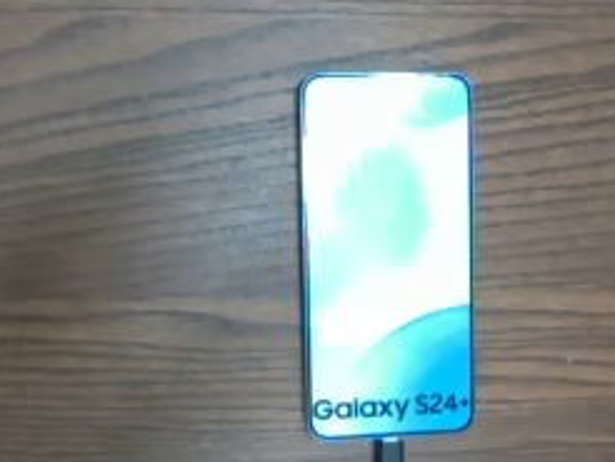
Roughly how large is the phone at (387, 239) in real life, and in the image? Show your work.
True span ≈ 15.6 cm
Opposite edges: (387, 73), (387, 435)
Apparent span = 435 - 73 = 362 px
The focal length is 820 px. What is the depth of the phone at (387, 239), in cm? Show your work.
Distance from the camera = focal length · true span / apparent span = 820 · 15.6 / 362 = 35.3 cm
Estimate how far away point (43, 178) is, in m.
0.339
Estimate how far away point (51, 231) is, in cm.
34.1
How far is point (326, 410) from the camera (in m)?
0.353
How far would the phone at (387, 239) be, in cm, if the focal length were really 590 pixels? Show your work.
Distance from the camera = focal length · true span / apparent span = 590 · 15.6 / 362 = 25.4 cm
